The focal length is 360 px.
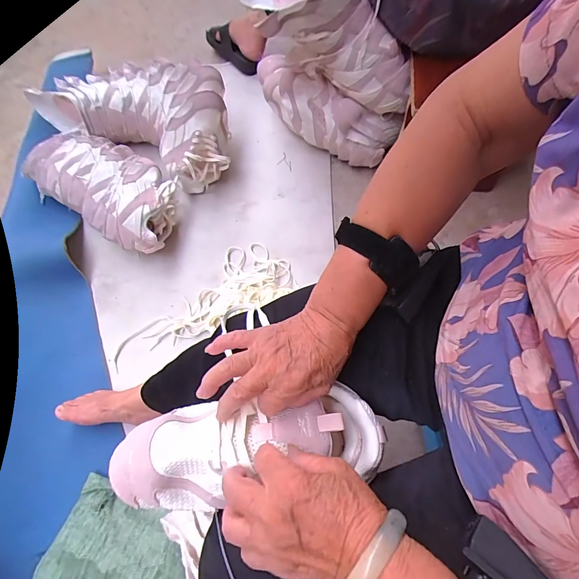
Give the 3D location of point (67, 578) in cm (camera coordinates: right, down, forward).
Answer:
(-35.4, 46.1, 57.1)

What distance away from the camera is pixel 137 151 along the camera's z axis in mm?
841

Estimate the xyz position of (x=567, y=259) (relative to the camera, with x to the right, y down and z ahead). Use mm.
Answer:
(148, -16, 191)

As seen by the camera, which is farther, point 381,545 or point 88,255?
point 88,255

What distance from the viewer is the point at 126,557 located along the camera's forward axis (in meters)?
0.571

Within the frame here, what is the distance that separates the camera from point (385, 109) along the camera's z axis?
748 mm

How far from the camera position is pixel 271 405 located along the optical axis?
1.018 feet

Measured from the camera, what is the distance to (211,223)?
2.767 ft

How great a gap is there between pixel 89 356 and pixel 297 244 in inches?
19.78

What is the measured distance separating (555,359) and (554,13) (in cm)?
19.5

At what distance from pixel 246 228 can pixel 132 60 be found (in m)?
0.632

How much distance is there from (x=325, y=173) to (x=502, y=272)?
673 millimetres

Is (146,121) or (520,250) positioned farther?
(146,121)

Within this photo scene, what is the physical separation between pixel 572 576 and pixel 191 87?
0.893 m

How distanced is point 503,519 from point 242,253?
0.665 meters

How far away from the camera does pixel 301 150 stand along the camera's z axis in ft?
2.942

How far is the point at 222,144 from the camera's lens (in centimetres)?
80.6

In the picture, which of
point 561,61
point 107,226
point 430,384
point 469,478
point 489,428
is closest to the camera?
point 561,61

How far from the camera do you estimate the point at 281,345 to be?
12.33 inches

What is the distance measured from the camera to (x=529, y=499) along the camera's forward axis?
0.224m

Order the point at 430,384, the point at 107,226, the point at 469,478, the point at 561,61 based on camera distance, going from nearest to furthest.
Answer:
the point at 561,61 → the point at 469,478 → the point at 430,384 → the point at 107,226

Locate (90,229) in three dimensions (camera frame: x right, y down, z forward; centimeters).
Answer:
(-45.1, -13.5, 81.1)

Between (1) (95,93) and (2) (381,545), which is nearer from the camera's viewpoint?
(2) (381,545)
